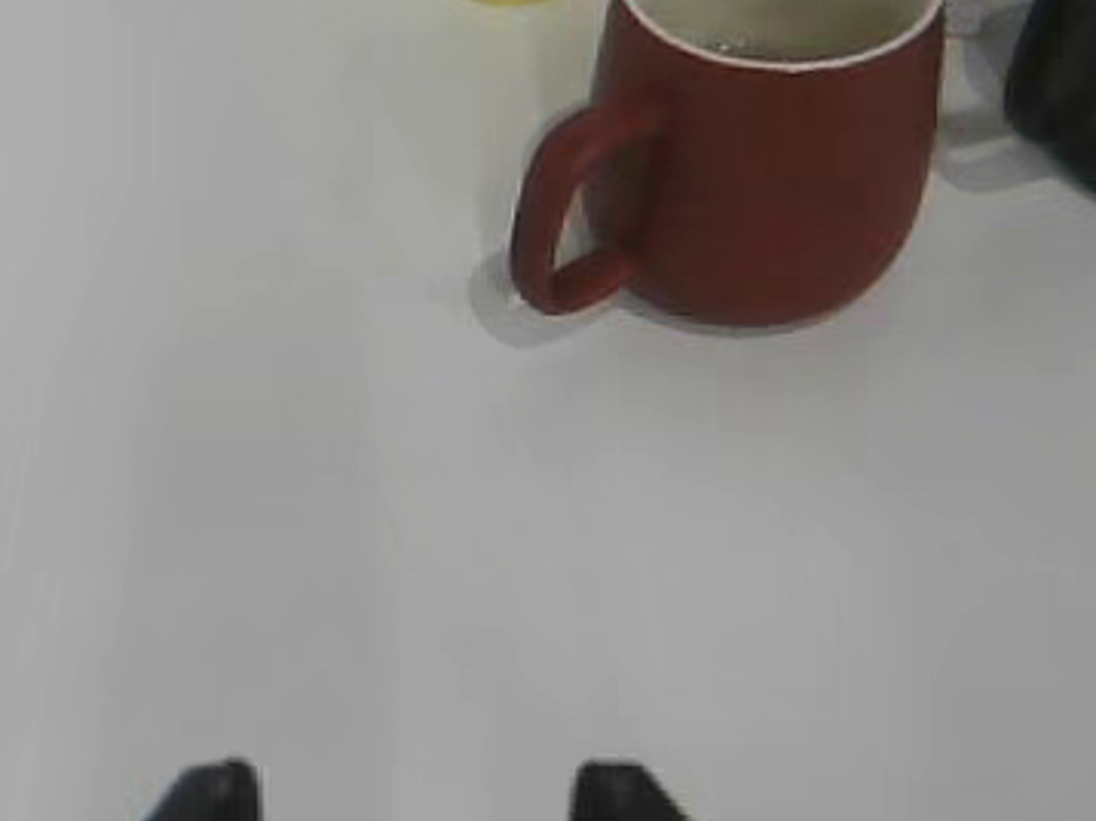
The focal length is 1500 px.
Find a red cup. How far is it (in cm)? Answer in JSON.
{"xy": [745, 154], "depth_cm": 36.1}
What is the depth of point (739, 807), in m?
0.307
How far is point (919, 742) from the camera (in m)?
0.315
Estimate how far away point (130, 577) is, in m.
0.357
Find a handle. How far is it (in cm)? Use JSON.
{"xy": [595, 136], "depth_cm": 36.0}
